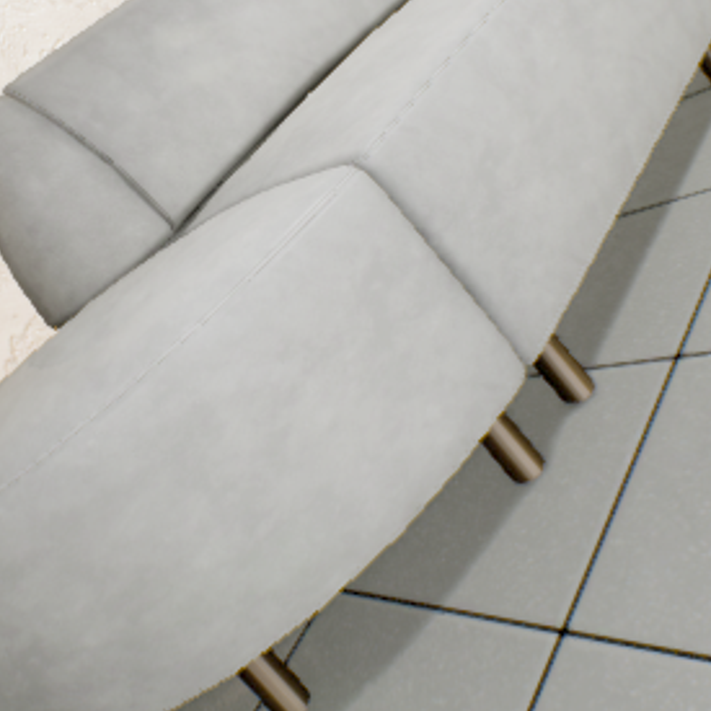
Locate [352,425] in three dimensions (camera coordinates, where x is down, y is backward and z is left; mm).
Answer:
(87, -1223, 13)

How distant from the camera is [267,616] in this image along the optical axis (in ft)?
4.12

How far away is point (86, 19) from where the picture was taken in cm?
194

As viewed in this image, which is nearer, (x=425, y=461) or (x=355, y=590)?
(x=425, y=461)

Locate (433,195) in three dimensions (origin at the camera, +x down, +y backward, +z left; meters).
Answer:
(-0.26, -1.31, -0.12)

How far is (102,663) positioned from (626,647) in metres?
0.70

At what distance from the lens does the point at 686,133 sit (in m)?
2.04

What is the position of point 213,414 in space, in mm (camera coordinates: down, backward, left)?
(74, -1150, 200)

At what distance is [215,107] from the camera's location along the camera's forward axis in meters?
1.80

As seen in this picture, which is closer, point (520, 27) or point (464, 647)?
point (464, 647)

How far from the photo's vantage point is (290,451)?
1.19 meters

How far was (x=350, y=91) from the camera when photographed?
1.53 metres

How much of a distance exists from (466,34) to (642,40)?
1.62 ft

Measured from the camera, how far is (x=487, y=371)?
1.34 meters

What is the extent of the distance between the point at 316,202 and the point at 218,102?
74 cm

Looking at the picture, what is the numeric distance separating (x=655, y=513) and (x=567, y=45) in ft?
2.79

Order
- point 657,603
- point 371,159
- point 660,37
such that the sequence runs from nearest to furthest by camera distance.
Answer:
point 657,603, point 371,159, point 660,37

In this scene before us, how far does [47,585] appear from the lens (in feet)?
3.94

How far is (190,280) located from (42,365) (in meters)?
0.31

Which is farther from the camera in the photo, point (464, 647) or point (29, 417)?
point (464, 647)

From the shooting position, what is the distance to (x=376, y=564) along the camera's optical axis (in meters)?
1.57

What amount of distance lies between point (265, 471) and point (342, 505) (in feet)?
0.40

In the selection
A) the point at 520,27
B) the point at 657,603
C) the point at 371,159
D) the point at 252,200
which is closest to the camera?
the point at 657,603
